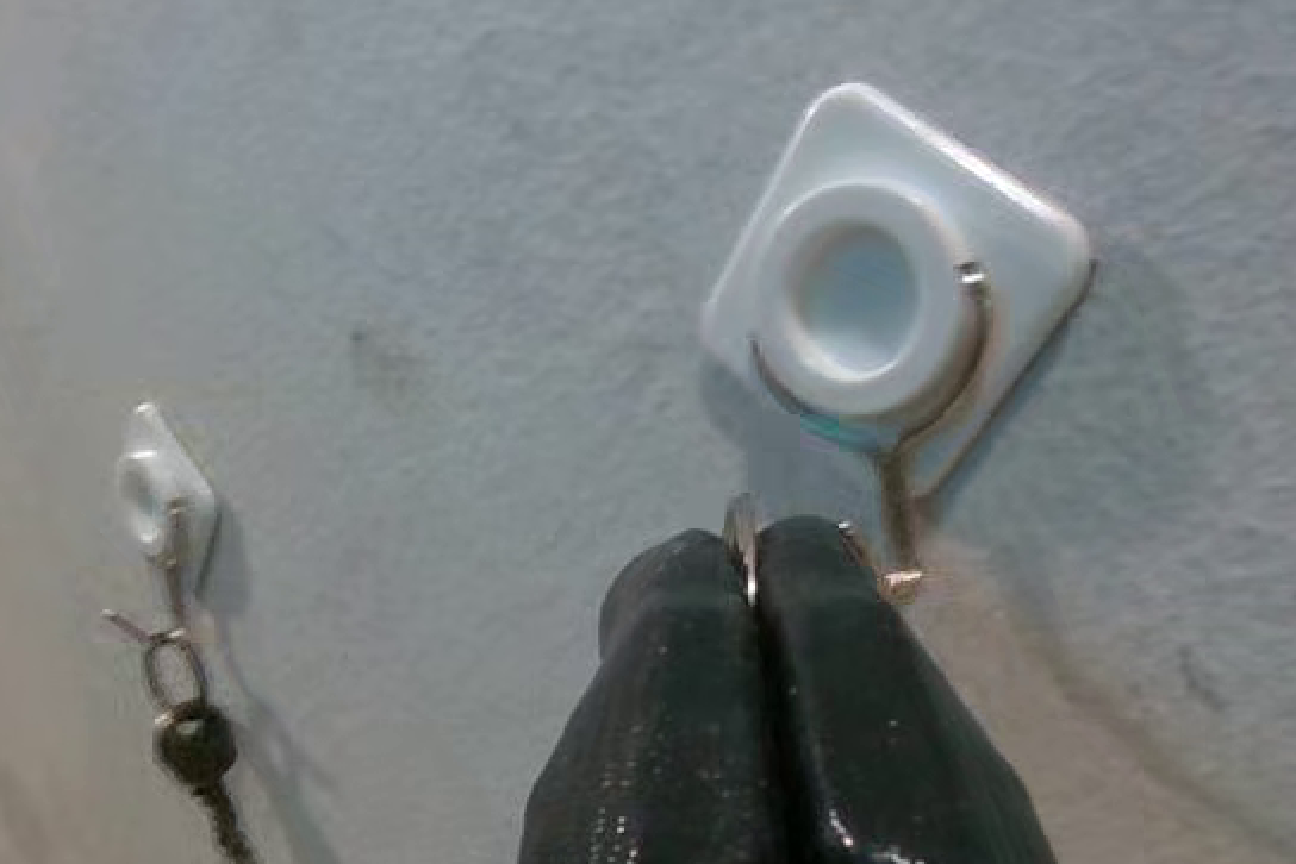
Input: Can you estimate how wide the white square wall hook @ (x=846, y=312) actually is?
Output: 1.7in
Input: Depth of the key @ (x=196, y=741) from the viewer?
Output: 10.6in
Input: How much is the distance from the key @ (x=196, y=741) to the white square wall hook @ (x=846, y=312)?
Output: 9.2in
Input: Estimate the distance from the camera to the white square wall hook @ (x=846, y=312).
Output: 4.8in
